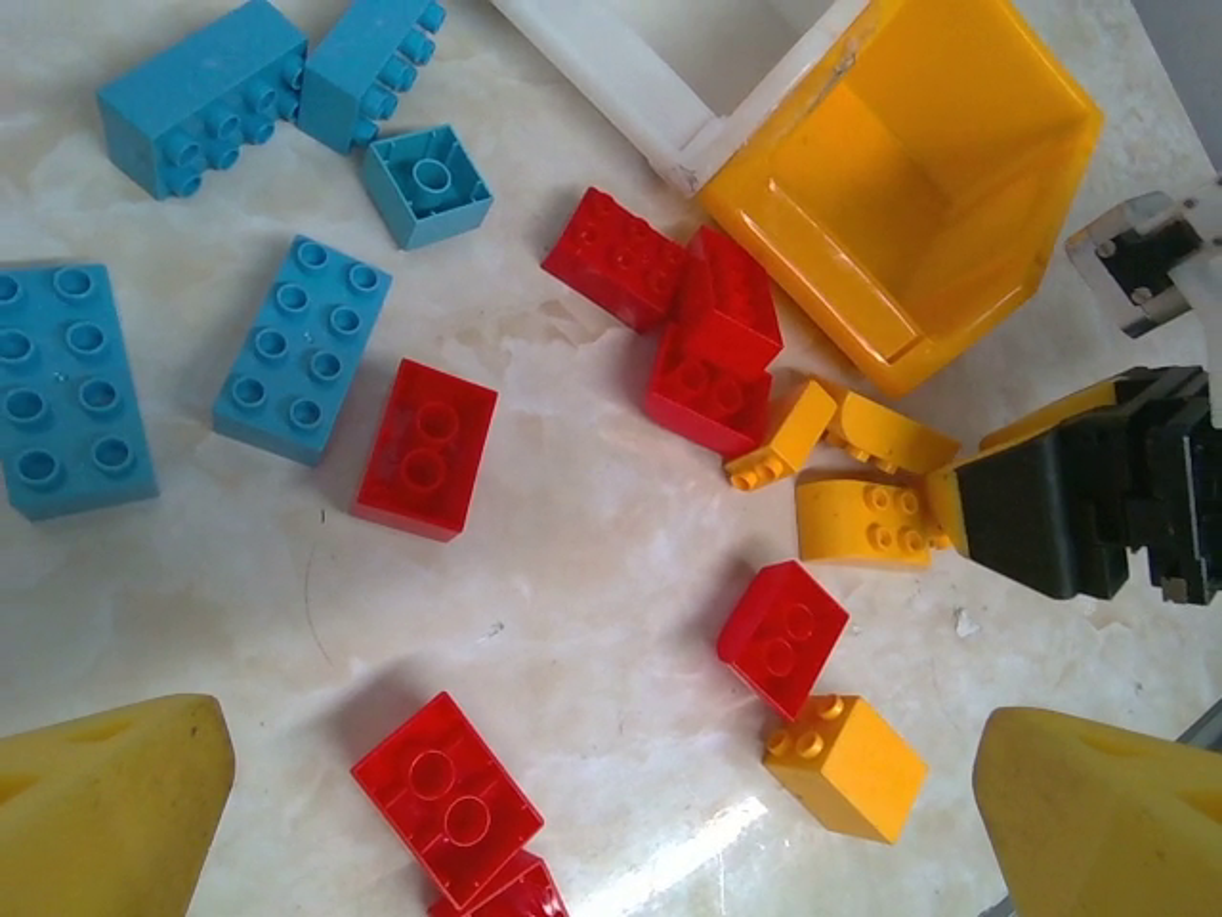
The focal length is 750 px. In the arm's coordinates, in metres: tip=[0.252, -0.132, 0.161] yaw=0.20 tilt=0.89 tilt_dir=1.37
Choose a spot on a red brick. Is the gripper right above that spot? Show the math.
Red brick: pixel (449, 791)
Spot straight below the gripper: (396, 734)
Gap right in the image ≈ 0.016 m
Gap up in the image ≈ -0.016 m
Image right, in the arm's axes = (cos(yaw), sin(yaw)) = (cos(0.20), sin(0.20)) = (0.980, 0.199)
Image up, in the arm's axes = (-sin(yaw), cos(yaw)) = (-0.199, 0.980)
Move = gap right × image right + gap up × image up = 0.016 × (0.980, 0.199) + (-0.016) × (-0.199, 0.980) = (0.019, -0.012) m
New position = tip + move = (0.252, -0.132) + (0.019, -0.012) = (0.271, -0.144) m
Distance to move = √(0.019² + (-0.012)²) = 0.022 m
Lined up (within 0.02 m)? 0.022 ≥ 0.02, so no
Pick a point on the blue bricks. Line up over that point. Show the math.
Blue bricks: pixel (296, 344)
Spot straight below the gripper: (396, 734)
Gap right in the image ≈ -0.039 m
Gap up in the image ≈ 0.108 m
Image right, in the arm's axes = (cos(yaw), sin(yaw)) = (cos(0.20), sin(0.20)) = (0.980, 0.199)
Image up, in the arm's axes = (-sin(yaw), cos(yaw)) = (-0.199, 0.980)
Move = gap right × image right + gap up × image up = -0.039 × (0.980, 0.199) + 0.108 × (-0.199, 0.980) = (-0.060, 0.098) m
New position = tip + move = (0.252, -0.132) + (-0.060, 0.098) = (0.192, -0.034) m
Distance to move = √((-0.060)² + 0.098²) = 0.115 m
Lined up to begin with (within 0.02 m)? 0.115 ≥ 0.02, so no
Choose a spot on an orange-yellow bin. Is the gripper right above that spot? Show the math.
Orange-yellow bin: pixel (1032, 115)
Spot straight below the gripper: (396, 734)
Gap right in the image ≈ 0.268 m
Gap up in the image ≈ 0.284 m
Image right, in the arm's axes = (cos(yaw), sin(yaw)) = (cos(0.20), sin(0.20)) = (0.980, 0.199)
Image up, in the arm's axes = (-sin(yaw), cos(yaw)) = (-0.199, 0.980)
Move = gap right × image right + gap up × image up = 0.268 × (0.980, 0.199) + 0.284 × (-0.199, 0.980) = (0.206, 0.332) m
New position = tip + move = (0.252, -0.132) + (0.206, 0.332) = (0.458, 0.200) m
Distance to move = √(0.206² + 0.332²) = 0.391 m
Lined up (within 0.02 m)? 0.391 ≥ 0.02, so no
